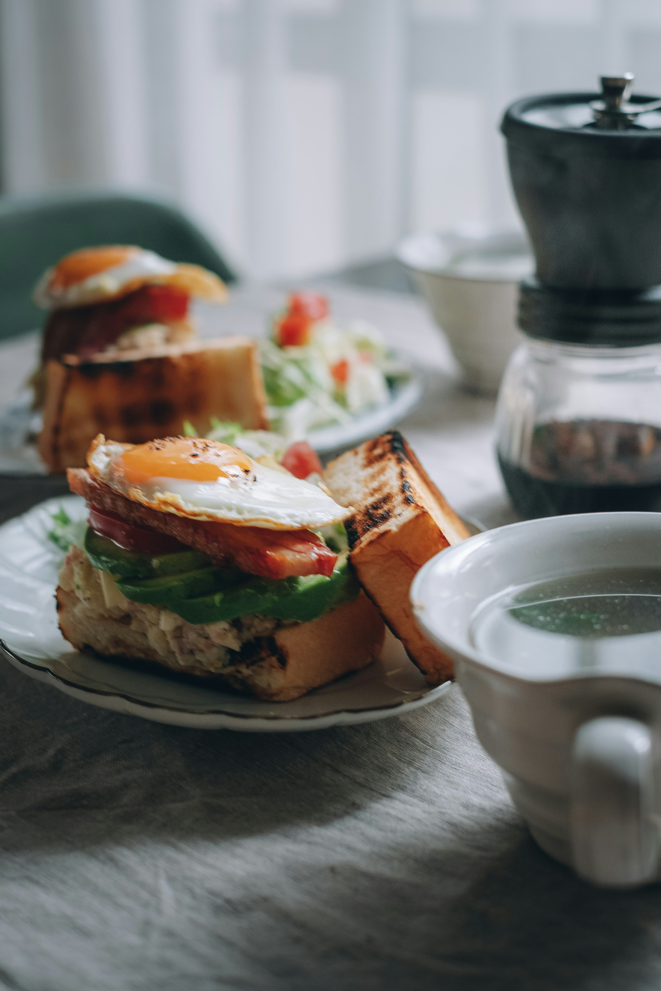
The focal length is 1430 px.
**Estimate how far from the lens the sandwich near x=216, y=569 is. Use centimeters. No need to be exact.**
About 50 cm

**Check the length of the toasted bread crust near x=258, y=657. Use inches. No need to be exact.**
About 4 in

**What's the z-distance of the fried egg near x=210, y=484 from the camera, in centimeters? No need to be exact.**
About 50 cm

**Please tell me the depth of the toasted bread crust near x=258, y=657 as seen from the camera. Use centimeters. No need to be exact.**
About 49 cm

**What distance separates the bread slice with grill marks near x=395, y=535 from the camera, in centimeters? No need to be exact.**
About 50 cm

